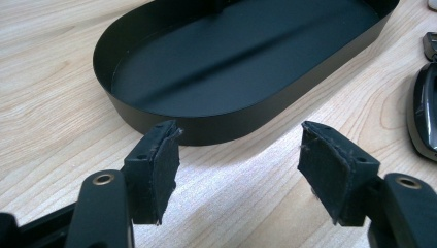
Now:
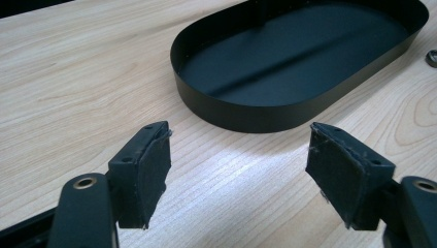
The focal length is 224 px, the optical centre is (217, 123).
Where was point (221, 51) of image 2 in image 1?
[168, 44]
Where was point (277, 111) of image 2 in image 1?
[214, 121]
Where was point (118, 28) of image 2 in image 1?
[53, 19]
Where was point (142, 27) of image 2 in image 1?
[83, 17]
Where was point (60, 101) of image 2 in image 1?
out of view
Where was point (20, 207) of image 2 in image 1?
out of view
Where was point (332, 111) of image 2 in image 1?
[289, 113]
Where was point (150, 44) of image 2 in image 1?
[89, 38]
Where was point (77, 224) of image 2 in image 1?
on the gripper
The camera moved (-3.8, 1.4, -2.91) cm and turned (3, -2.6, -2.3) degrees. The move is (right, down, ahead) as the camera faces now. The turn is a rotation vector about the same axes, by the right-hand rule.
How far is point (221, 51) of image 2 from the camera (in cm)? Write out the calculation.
Same point in image 1: (168, 44)
Lens distortion: small
Corrected for the turn = (168, 44) rotated by (-3, 2.6, 2.3) degrees = (182, 56)
Shift in x = 182 - 221 = -39 px
Pixels from centre = 182 - 217 = -35 px
Depth = (focal length · move right - pixels from centre · move ahead) / shift = (224 · (-3.8) - (-35) · (-2.91)) / (-39) = (-851.2 - 101.85) / (-39) = -953.05 / (-39) = 24.4 cm
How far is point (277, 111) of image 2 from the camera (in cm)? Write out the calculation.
Same point in image 1: (214, 121)
Lens distortion: small
Corrected for the turn = (214, 121) rotated by (-3, 2.6, 2.3) degrees = (224, 133)
Shift in x = 224 - 277 = -53 px
Pixels from centre = 224 - 217 = 7 px
Depth = (focal length · move right - pixels from centre · move ahead) / shift = (224 · (-3.8) - 7 · (-2.91)) / (-53) = (-851.2 - (-20.37)) / (-53) = -830.83 / (-53) = 15.7 cm
